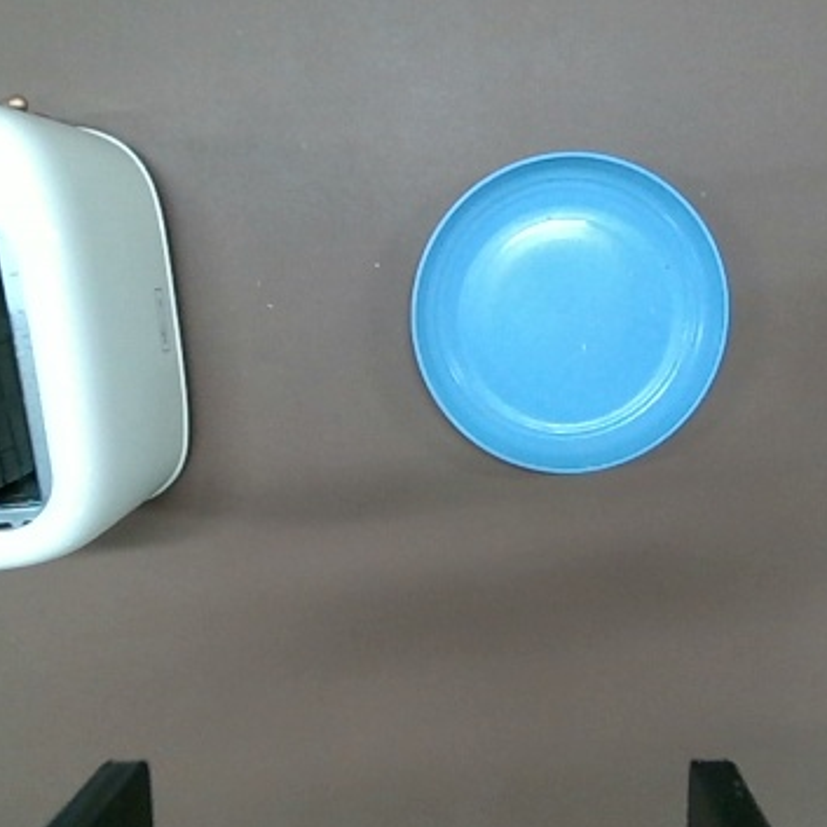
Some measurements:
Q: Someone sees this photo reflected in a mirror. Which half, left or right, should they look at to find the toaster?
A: Right
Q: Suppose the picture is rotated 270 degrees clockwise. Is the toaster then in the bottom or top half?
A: Bottom
